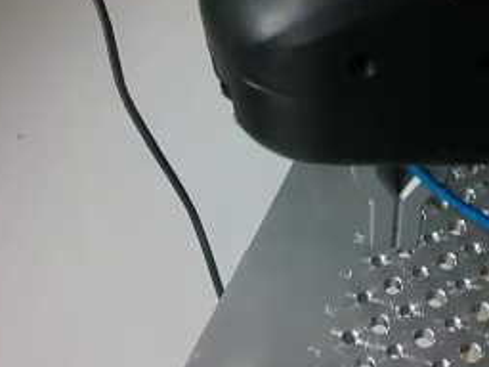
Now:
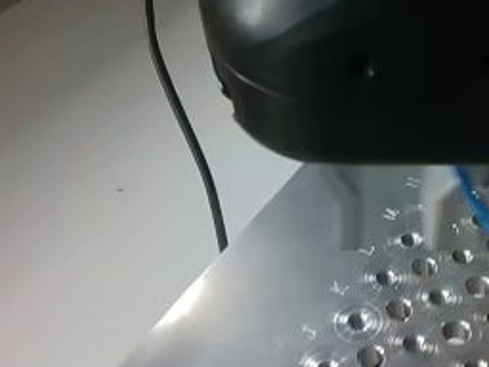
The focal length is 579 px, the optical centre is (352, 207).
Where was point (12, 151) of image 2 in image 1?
out of view
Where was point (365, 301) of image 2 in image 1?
[354, 319]
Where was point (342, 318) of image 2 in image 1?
[337, 335]
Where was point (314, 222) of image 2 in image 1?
[298, 250]
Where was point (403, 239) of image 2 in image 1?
[374, 261]
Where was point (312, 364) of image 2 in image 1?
out of view
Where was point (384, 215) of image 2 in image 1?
[355, 238]
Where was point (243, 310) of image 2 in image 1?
[257, 337]
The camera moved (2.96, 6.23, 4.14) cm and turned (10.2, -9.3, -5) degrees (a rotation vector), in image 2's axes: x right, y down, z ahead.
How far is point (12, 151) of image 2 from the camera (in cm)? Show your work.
Same point in image 1: out of view, so can't triangulate
Estimated depth ≈ 149.3 cm
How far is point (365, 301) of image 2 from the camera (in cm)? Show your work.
Same point in image 1: (354, 319)
Lens distortion: small
Corrected for the turn = (354, 319) rotated by (-10.2, 9.3, 5) degrees = (436, 437)
Parallax in y = 437 - 301 = 136 px
Pixels from centre = 437 - 207 = 230 px
Depth = (focal length * move down - pixels from centre * move ahead) / parallax = (579 * 6.23 - 230 * 4.14) / 136 = (3607.17 - 952.2) / 136 = 2654.97 / 136 = 19.5 cm
